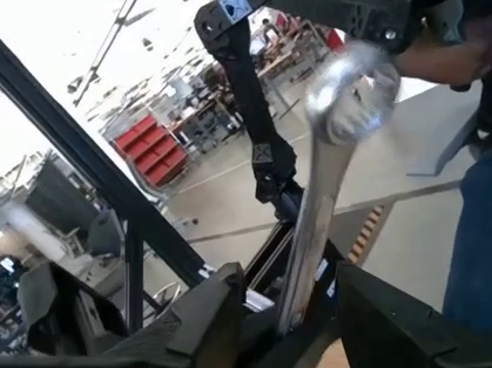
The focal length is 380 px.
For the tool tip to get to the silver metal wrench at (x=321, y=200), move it 1 cm to the right, 2 cm up and 0 cm forward.
